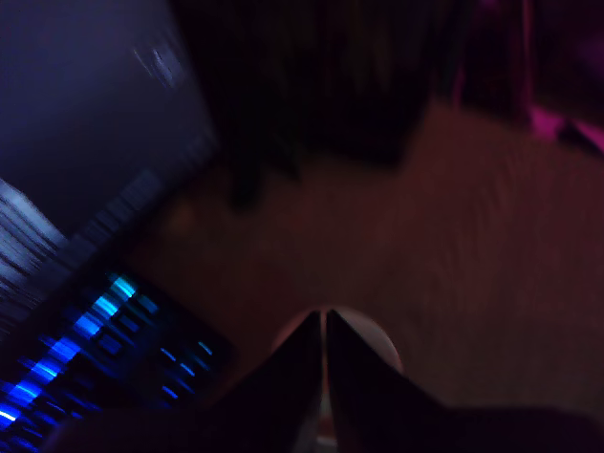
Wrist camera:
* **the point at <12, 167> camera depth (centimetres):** 23.9
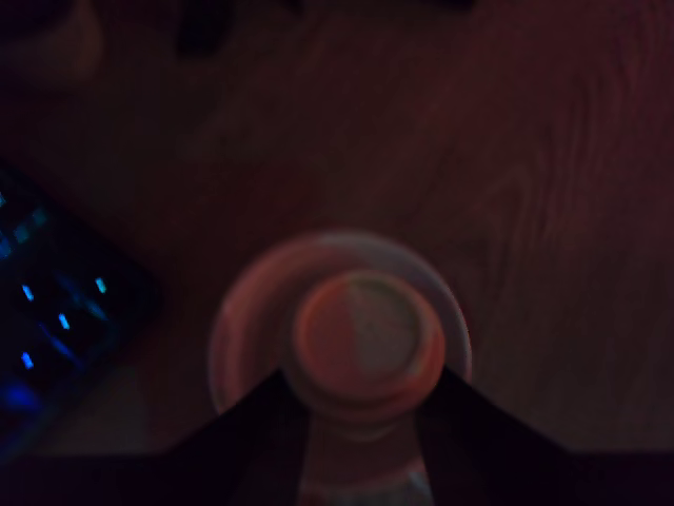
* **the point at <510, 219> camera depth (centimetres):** 26.6
